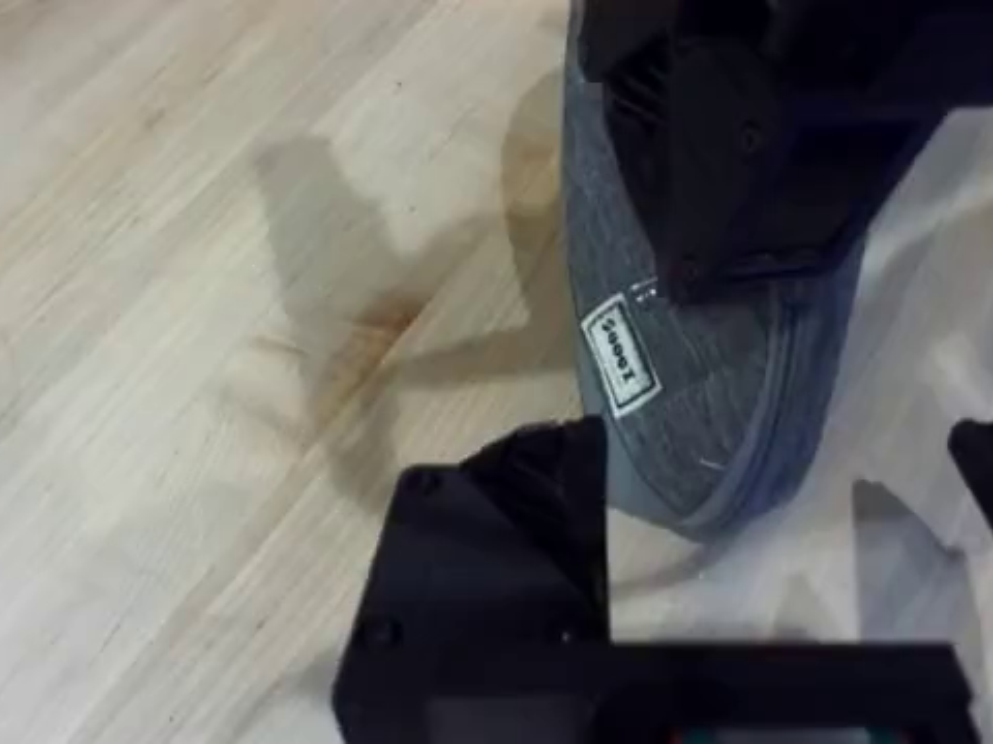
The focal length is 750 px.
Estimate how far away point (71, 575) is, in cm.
24.8
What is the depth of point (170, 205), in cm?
30.2
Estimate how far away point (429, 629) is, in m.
0.121
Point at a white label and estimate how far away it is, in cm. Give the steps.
Location: (621, 352)
Opposite edges: (599, 307), (639, 405)
Size in the image = √((639 - 599)² + (405 - 307)²) = 106 px
True size ≈ 3.6 cm
Distance = focal length · true size / size in the image = 750 · 3.6 / 106 = 25.5 cm
